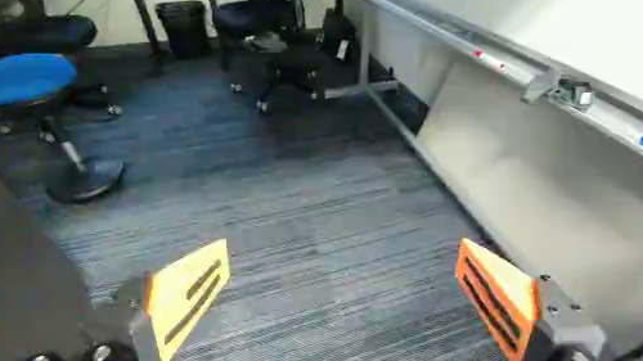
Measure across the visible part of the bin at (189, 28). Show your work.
True span ≈ 31.3 cm
Opposite edges: (166, 32), (204, 27)
Apparent span = sqrt((204 - 166)^2 + (32 - 27)^2) = 38 px
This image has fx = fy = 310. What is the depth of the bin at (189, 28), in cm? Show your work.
Distance = focal length * true span / apparent span = 310 * 31.3 / 38 = 255.3 cm
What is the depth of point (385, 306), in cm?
105.2
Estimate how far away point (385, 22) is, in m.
2.16
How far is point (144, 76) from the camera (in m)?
2.41
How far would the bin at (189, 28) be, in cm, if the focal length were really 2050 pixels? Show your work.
Distance = focal length * true span / apparent span = 2050 * 31.3 / 38 = 1688.6 cm
